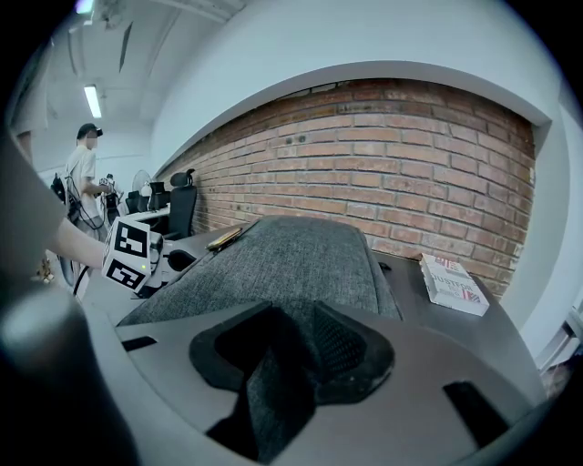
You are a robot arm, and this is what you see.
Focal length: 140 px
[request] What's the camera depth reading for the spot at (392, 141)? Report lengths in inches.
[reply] 14.4
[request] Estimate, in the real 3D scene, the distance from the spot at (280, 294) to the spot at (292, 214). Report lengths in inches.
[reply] 22.7
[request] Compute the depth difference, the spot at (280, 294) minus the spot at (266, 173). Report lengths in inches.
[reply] -22.9
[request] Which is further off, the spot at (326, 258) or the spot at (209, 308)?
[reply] spot at (326, 258)
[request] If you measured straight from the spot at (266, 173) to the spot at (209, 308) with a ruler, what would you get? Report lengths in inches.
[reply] 28.1
